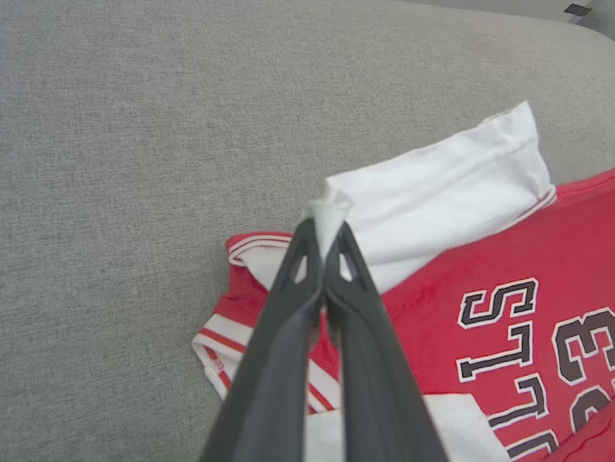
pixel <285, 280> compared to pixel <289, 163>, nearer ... pixel <285, 280>
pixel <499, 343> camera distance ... 25.6 cm
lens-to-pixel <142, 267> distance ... 20.3 cm
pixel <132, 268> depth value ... 20.2 cm
